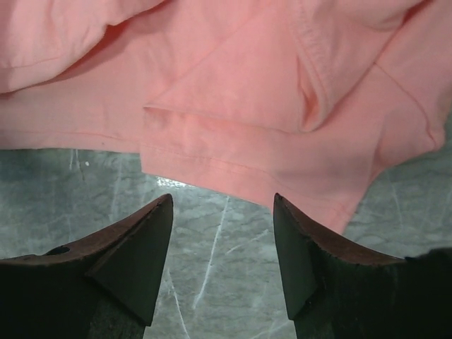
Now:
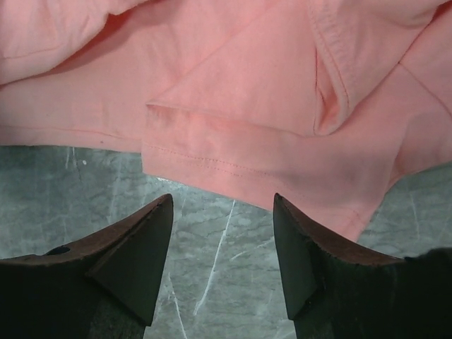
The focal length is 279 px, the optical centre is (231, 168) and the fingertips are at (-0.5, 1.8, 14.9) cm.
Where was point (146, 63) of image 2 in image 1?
[143, 69]
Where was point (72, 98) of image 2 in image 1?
[75, 103]
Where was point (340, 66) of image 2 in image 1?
[318, 68]
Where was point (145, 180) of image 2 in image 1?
[144, 179]
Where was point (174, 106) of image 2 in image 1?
[169, 109]
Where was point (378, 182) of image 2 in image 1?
[360, 175]
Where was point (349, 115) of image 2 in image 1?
[329, 112]
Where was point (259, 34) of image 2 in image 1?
[245, 39]
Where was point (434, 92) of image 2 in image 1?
[407, 89]
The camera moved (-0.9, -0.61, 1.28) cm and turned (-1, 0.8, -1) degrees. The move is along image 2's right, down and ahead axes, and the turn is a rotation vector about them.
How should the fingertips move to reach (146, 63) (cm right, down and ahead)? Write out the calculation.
Match in image 1: (143, 69)
Lens distortion: small
Corrected for the turn = (143, 69) rotated by (1, -0.8, 1) degrees = (140, 61)
Disparity in x = 140 - 146 = -6 px, too small to triangulate
Depth ≈ 20.5 cm
Right of the camera = (x - centre x) × depth / focal length = (146 - 231) × 20.5 / 279 = -6.2 cm
Down from the camera = (y - centre y) × depth / focal length = (63 - 168) × 20.5 / 279 = -7.7 cm
From the fingertips = (right, down, depth) - fingertips = (-6.2, -7.7, 20.5) - (-0.5, 1.8, 14.9) = (-5.7, -9.5, 5.6) cm
Between the fingers? no
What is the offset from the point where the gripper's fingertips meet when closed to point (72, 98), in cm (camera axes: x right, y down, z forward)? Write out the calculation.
Match in image 1: (75, 103)
Lens distortion: small
Corrected for the turn = (75, 103) rotated by (1, -0.8, 1) degrees = (70, 95)
Disparity in y = 95 - 98 = -3 px, too small to triangulate
Depth ≈ 23.1 cm
Right of the camera ≈ -13.4 cm
Down from the camera ≈ -5.8 cm
From the fingertips = (right, down, depth) - fingertips = (-13.4, -5.8, 23.1) - (-0.5, 1.8, 14.9) = (-12.9, -7.6, 8.2) cm
Between the fingers? no
